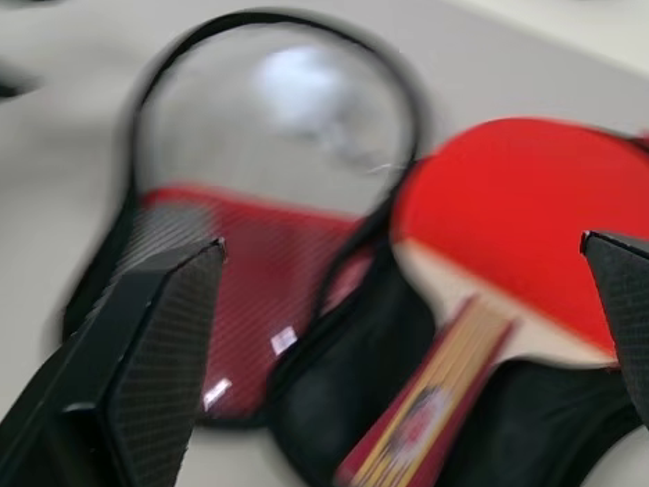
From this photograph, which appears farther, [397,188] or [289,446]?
[397,188]

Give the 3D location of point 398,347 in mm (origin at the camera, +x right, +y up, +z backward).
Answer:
(33, -46, -244)

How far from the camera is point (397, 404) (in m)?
0.23

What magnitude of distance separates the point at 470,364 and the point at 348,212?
11.0 cm

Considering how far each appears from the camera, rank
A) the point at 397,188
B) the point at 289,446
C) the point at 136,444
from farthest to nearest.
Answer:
the point at 397,188 > the point at 289,446 > the point at 136,444

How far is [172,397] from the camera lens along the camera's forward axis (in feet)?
0.26

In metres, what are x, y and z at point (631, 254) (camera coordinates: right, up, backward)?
(0.050, -0.002, -0.087)

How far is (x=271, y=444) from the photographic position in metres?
0.23

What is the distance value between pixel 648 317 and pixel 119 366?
7.5 centimetres

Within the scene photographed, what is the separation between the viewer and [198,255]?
0.09 m

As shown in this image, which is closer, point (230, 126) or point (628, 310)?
point (628, 310)

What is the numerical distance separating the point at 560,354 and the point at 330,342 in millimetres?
103

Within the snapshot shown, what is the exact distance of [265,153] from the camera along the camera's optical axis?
33.5 centimetres

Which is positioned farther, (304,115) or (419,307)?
(304,115)

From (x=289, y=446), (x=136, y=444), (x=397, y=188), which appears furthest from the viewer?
(x=397, y=188)

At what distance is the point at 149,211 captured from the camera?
0.946ft

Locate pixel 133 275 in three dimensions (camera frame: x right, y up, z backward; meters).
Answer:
(-0.027, -0.004, -0.080)

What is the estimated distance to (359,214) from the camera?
30.6cm

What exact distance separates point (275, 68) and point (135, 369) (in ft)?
1.11

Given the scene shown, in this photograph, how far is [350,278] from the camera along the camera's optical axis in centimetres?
27.2

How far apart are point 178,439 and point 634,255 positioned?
76 millimetres

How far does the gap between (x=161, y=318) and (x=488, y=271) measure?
223mm

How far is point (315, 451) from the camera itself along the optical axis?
0.729 ft
